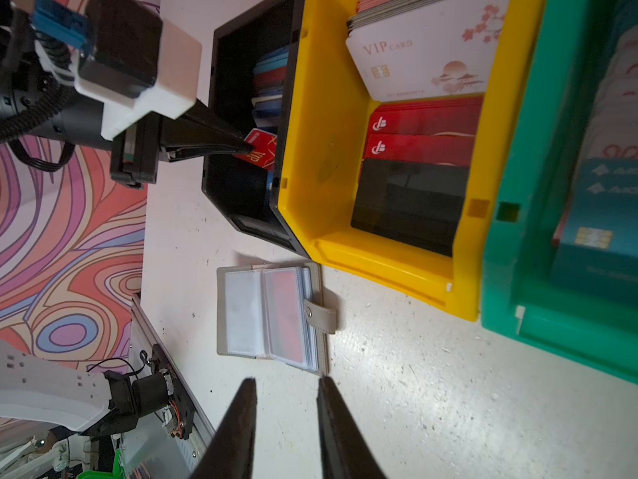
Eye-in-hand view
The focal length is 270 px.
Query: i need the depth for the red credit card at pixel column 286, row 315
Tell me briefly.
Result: Estimated at 0.288 m.
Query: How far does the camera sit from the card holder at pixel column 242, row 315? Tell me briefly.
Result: The depth is 0.326 m.
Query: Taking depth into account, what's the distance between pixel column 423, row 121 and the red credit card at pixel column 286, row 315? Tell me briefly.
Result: Close to 0.210 m.
